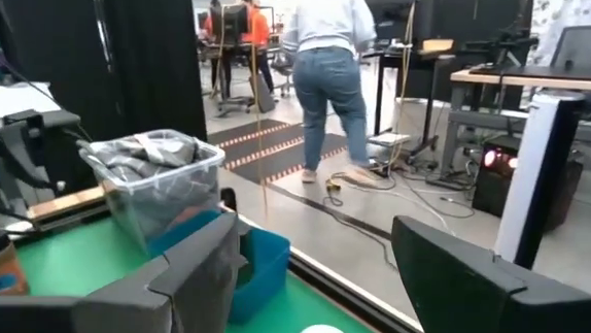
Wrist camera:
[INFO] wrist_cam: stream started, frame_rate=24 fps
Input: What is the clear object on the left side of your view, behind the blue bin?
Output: It is a clear plastic tub with grey material inside.
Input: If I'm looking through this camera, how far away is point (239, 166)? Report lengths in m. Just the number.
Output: 2.97
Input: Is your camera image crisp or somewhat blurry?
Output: Somewhat blurry
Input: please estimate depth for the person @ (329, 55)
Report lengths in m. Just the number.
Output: 2.06
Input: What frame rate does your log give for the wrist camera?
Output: The log gives a frame rate of 24 fps.
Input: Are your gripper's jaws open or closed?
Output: My gripper's jaws are open.
